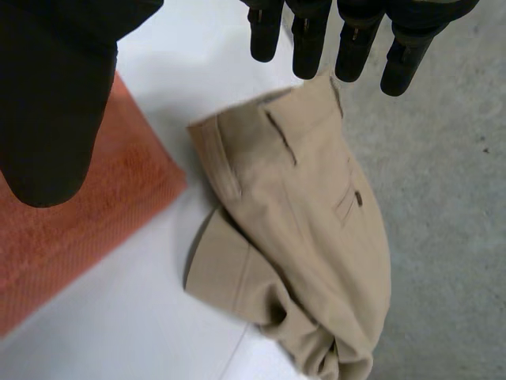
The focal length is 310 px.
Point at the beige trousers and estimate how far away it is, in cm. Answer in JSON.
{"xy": [294, 260], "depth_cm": 21.5}
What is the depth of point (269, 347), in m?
0.254
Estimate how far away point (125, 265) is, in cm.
17.9
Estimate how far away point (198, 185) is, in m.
0.236
